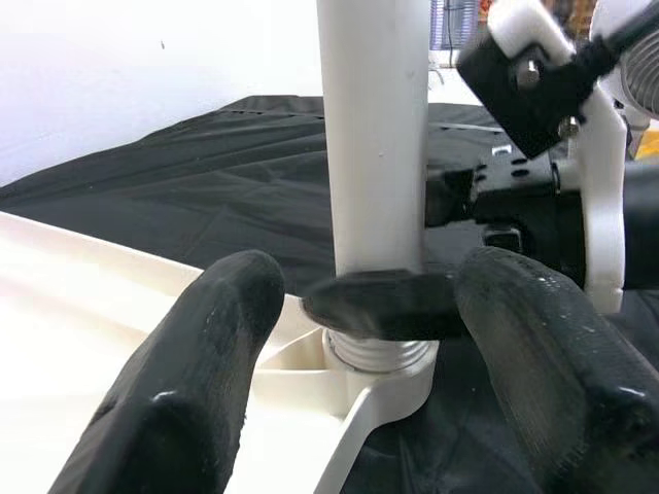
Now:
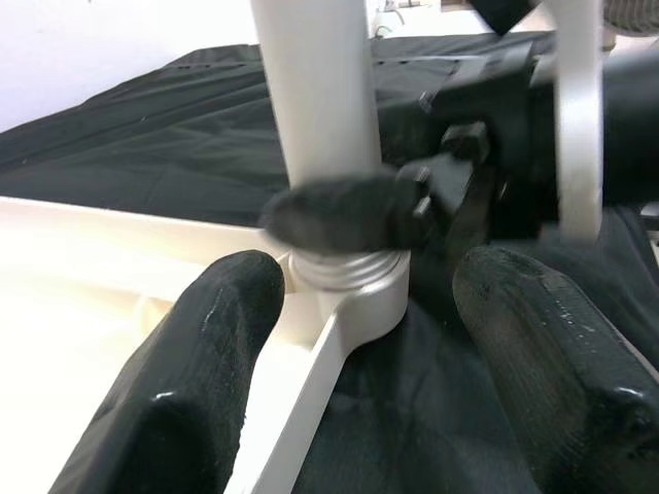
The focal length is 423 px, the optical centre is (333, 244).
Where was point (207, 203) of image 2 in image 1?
[255, 248]
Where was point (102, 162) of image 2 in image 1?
[160, 197]
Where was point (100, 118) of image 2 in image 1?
[159, 155]
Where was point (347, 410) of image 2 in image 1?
[376, 466]
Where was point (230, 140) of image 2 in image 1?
[278, 189]
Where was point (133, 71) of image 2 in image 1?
[191, 112]
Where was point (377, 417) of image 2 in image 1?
[404, 476]
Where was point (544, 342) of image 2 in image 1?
on the gripper
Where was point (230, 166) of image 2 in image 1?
[277, 215]
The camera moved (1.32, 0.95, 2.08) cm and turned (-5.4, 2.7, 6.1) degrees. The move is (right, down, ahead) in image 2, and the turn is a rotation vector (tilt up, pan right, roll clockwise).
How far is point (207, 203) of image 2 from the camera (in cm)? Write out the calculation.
In image 1: (255, 248)
Lens distortion: small
With the camera's turn undone = (255, 248) rotated by (5.4, -2.7, -6.1) degrees = (233, 217)
Shift in x = 233 - 207 = 26 px
Pixels from centre = 233 - 333 = -100 px
Depth = (focal length * move right - pixels from centre * move ahead) / shift = (423 * 1.32 - (-100) * 2.08) / 26 = (558.36 - (-208)) / 26 = 766.36 / 26 = 29.5 cm
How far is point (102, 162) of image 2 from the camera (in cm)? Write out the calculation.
In image 1: (160, 197)
Lens distortion: small
With the camera's turn undone = (160, 197) rotated by (5.4, -2.7, -6.1) degrees = (127, 175)
Shift in x = 127 - 102 = 25 px
Pixels from centre = 127 - 333 = -206 px
Depth = (focal length * move right - pixels from centre * move ahead) / shift = (423 * 1.32 - (-206) * 2.08) / 25 = (558.36 - (-428.48)) / 25 = 986.84 / 25 = 39.5 cm
